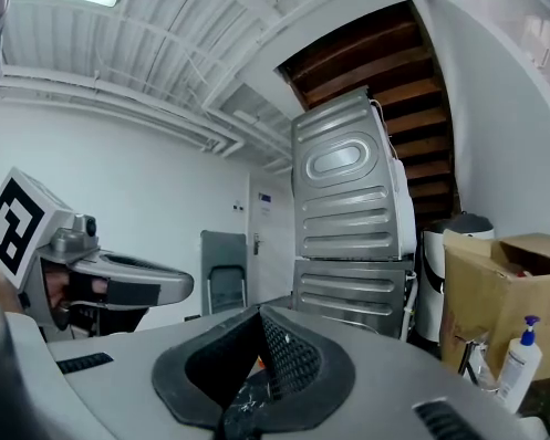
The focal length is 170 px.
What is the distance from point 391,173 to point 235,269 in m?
1.832

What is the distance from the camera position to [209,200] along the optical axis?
2.003 meters

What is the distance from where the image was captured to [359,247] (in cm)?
63.8

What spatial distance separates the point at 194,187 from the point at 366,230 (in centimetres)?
187.0

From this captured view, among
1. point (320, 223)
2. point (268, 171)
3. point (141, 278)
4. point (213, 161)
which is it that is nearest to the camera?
point (141, 278)

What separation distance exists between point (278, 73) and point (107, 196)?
1.920 meters

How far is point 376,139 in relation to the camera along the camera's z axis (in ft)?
2.069

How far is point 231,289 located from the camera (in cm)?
186.0

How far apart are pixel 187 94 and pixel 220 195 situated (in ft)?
4.237

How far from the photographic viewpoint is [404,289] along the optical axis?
507 millimetres

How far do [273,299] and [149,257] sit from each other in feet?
6.649

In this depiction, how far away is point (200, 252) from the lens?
5.466 ft

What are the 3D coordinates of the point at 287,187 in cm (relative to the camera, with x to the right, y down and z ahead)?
(24.5, -64.6, 328.3)

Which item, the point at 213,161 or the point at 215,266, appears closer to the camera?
the point at 215,266

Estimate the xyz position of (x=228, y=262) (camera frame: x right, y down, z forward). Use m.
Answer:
(-0.546, 0.507, 1.885)

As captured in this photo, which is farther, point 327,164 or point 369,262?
point 327,164

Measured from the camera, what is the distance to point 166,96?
1.421 meters

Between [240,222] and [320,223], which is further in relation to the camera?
[240,222]

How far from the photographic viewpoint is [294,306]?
0.785 m

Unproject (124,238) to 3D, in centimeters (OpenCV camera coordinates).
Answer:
(-142.7, 16.5, 122.3)

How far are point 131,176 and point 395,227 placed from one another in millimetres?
2109

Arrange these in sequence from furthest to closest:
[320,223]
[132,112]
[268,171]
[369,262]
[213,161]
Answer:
[268,171] > [213,161] > [132,112] > [320,223] > [369,262]

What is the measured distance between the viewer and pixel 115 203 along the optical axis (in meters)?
1.191
